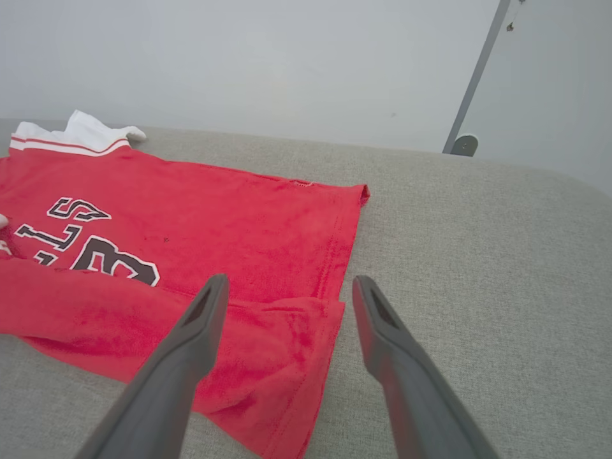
### Along the viewing direction, how far away is point (576,401)? Tell me briefly.
The depth is 0.198 m.

### Along the viewing direction, how far away is point (79,262)? Tell me briefly.
Maybe 0.248 m.

### Estimate depth: point (9,163). Tell me briefly.
Roughly 0.336 m.

### Could you estimate how much farther point (312,33) is from the camera than point (327,218)? Tell me briefly.
I'd say 0.228 m.

### Say the depth of point (540,79). Tell me briefly.
It's about 0.539 m away.

